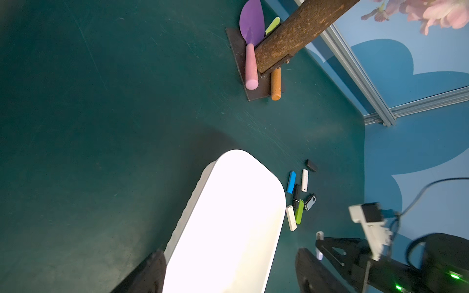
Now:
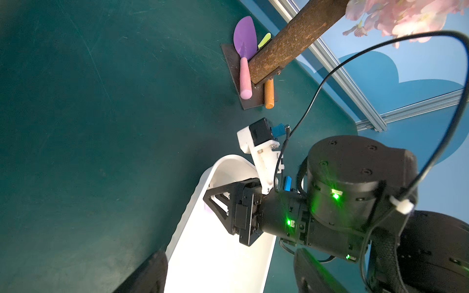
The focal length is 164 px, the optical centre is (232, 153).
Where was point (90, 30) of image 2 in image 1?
[81, 9]
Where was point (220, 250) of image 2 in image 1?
[222, 246]
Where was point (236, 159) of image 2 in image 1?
[240, 154]
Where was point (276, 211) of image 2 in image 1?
moved
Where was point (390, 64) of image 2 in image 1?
[406, 54]
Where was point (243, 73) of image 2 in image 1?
[249, 61]
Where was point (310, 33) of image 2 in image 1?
[325, 17]
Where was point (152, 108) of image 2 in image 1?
[151, 98]
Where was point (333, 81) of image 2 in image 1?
[342, 71]
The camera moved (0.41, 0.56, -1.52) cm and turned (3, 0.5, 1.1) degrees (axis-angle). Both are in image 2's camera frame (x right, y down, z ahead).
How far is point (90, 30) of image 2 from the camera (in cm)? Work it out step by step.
Same point in image 1: (81, 9)
Lens distortion: small, but non-square pixels can throw off triangulation
Depth by eye ≈ 22.5 cm
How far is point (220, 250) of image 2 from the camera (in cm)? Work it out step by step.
Same point in image 1: (222, 246)
Lens distortion: small, but non-square pixels can throw off triangulation
Depth by eye ≈ 29.5 cm
